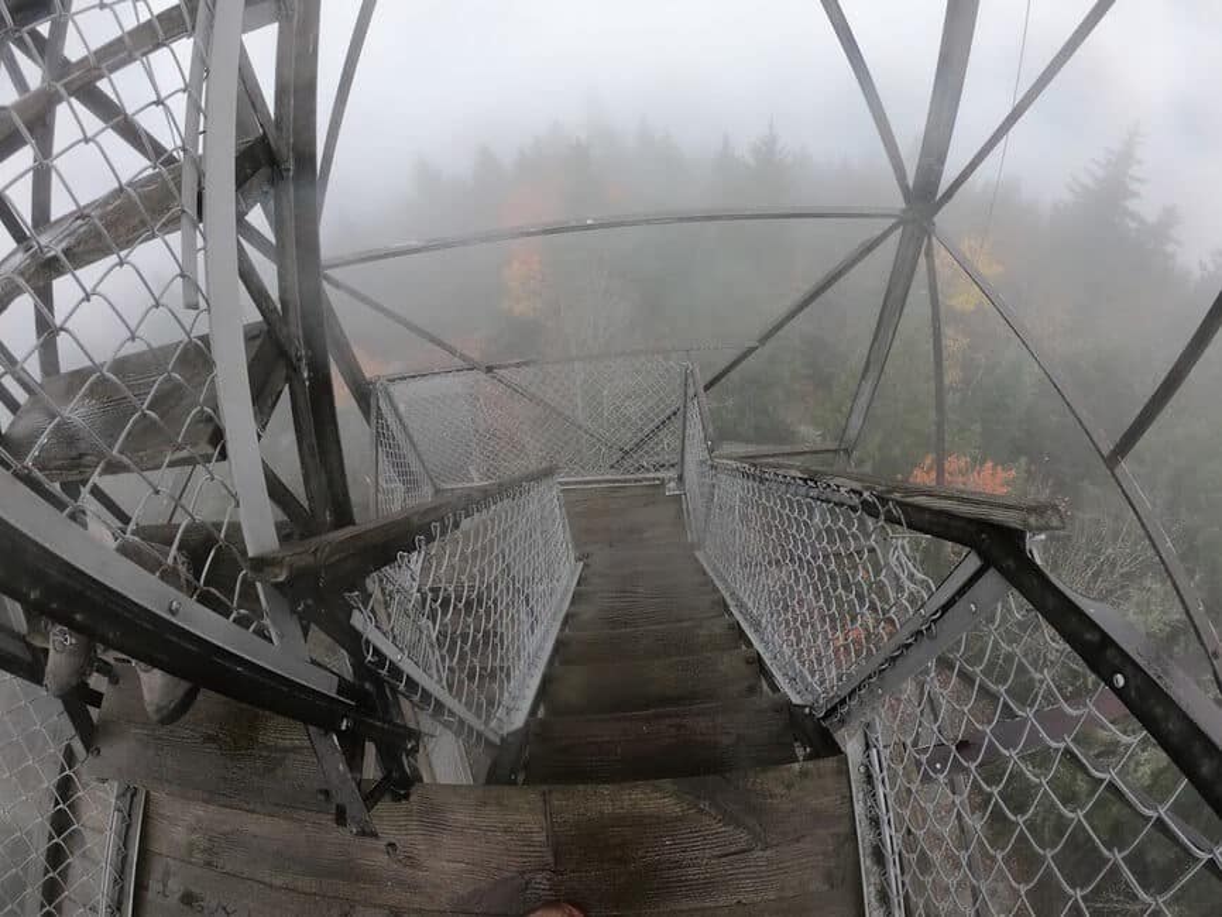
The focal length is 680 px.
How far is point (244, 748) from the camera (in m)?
1.277
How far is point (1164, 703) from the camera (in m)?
0.769
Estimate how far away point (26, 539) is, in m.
0.762
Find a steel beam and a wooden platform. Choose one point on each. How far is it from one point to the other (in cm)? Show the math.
Steel beam: pixel (611, 225), depth ≈ 350.6 cm
Wooden platform: pixel (586, 804), depth ≈ 133.2 cm
Gap in the image plane ≈ 187.2 cm
Depth gap = 350.6 - 133.2 = 217.4 cm
Straight-line distance = sqrt(gap in the image plane^2 + depth gap^2) = sqrt(187.2^2 + 217.4^2) = 286.9 cm
